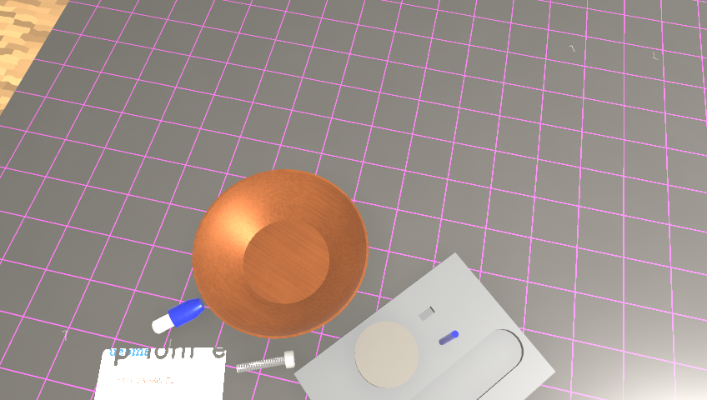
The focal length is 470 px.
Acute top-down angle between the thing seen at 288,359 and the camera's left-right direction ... 10 degrees
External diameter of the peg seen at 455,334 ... 0.4 cm
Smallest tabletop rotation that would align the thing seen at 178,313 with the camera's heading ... 59 degrees
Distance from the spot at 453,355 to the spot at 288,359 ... 11.3 cm
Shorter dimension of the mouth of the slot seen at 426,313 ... 0.5 cm
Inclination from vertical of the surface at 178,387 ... 90 degrees
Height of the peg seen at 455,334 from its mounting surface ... 4.4 cm
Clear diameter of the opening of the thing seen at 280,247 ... 11.8 cm
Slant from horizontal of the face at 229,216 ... 50 degrees
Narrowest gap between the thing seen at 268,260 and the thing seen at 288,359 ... 1.9 cm
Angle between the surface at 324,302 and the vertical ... 42 degrees
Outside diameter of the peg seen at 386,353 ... 4.3 cm
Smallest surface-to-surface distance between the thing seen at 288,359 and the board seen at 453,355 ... 0.3 cm
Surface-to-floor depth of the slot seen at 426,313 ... 0.4 cm
